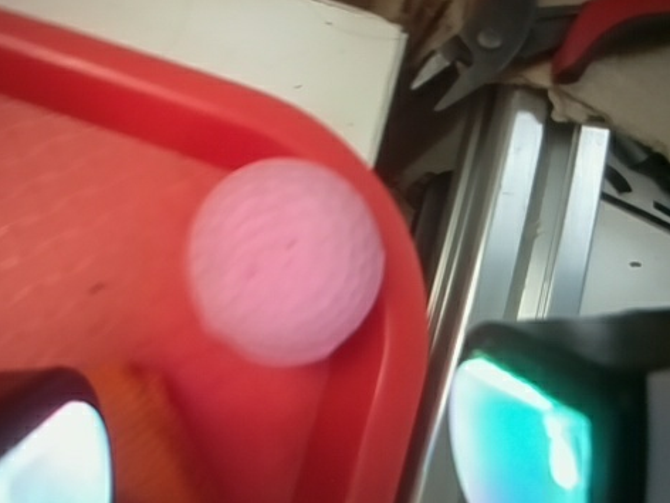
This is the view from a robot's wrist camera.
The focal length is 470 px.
Give the pixel coordinates of a ball. It may not be in the frame, in which case answer 'missing'.
Answer:
287,262
Compute the norm of the vector from pixel 503,107 to pixel 251,395. Tell me briefly.
Answer:
Roughly 9.6 centimetres.
Estimate how far from the lens pixel 412,448 is. Tell me briefly.
Answer:
About 10.6 centimetres.
